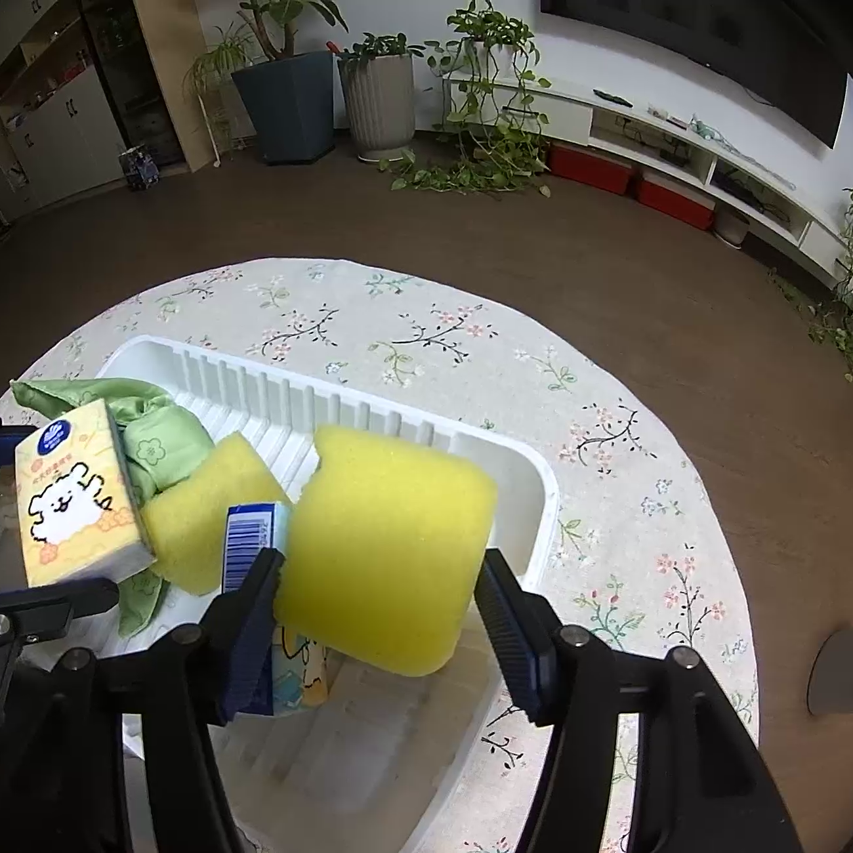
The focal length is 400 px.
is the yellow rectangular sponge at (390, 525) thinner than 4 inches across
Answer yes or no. Yes
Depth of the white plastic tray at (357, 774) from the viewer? The depth is 5.2 inches.
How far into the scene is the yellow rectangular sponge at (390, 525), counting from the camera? It's about 4.2 inches away.
